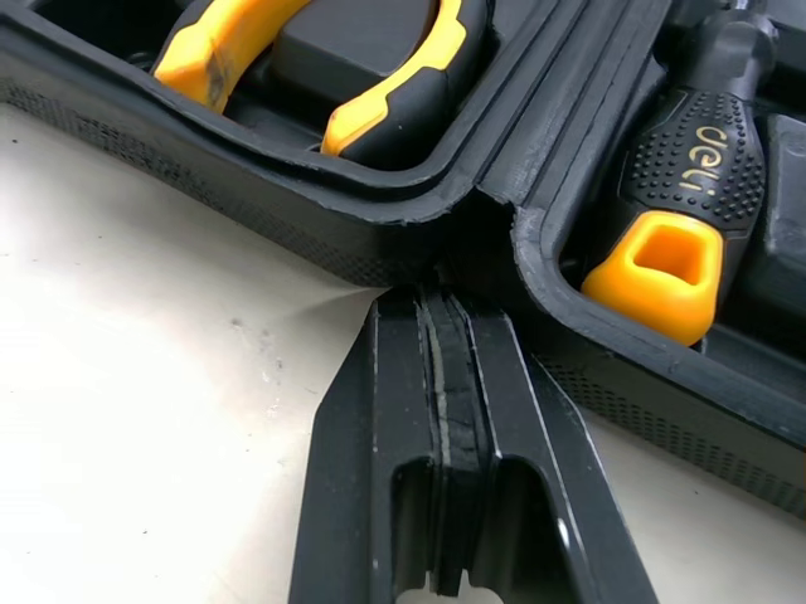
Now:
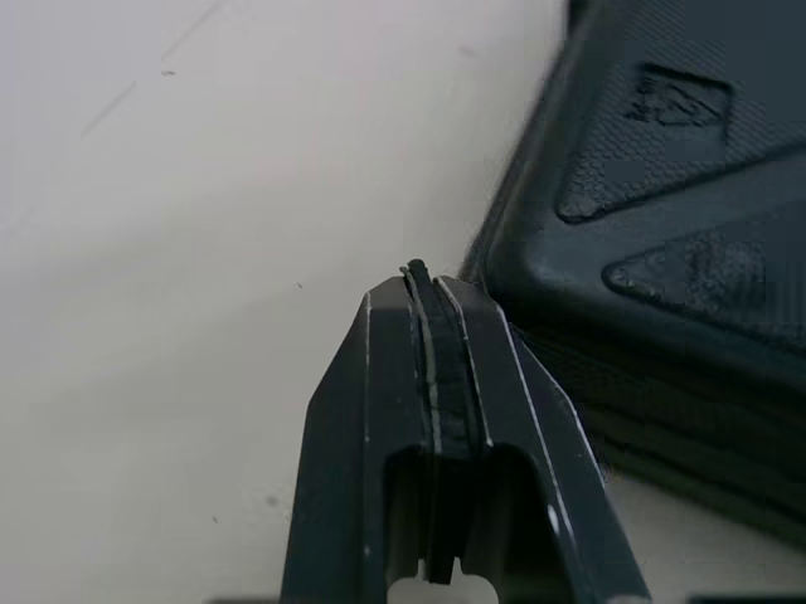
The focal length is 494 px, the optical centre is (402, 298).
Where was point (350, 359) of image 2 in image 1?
on the gripper
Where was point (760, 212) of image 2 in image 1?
out of view
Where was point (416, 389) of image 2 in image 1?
on the gripper
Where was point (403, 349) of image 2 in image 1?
on the gripper
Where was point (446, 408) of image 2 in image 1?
on the gripper
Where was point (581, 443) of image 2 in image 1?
on the gripper
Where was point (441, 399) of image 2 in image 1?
on the gripper
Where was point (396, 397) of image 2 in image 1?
on the gripper
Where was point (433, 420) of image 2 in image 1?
on the gripper
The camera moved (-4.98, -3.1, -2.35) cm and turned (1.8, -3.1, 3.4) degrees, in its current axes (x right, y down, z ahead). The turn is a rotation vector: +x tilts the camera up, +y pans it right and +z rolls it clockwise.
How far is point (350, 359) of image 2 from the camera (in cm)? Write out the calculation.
Match in image 1: it moves with the camera, so can't triangulate
Estimated depth ≈ 6.5 cm
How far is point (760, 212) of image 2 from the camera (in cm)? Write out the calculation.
Match in image 1: out of view, so can't triangulate
Estimated depth ≈ 8.2 cm
